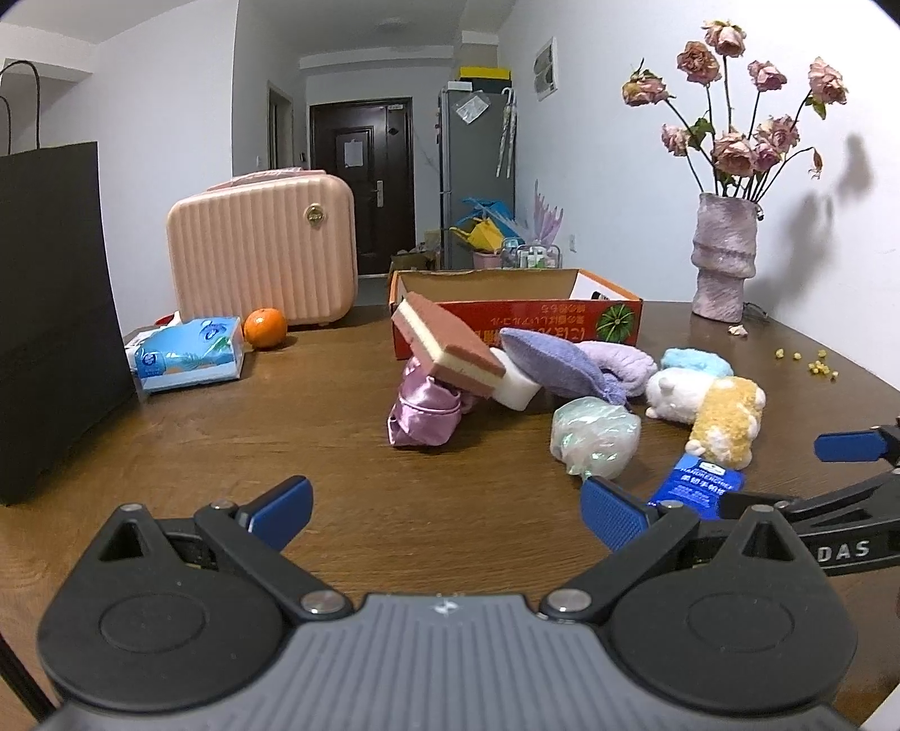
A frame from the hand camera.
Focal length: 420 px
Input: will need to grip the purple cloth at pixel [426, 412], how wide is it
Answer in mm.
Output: 51 millimetres.
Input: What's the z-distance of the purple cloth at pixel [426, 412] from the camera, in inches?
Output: 12.4 inches.
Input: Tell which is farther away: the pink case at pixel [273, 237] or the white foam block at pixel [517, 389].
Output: The pink case.
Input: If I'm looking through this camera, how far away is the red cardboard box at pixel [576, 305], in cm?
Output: 49.8 centimetres.
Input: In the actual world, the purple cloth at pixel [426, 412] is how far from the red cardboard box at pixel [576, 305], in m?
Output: 0.277 metres.
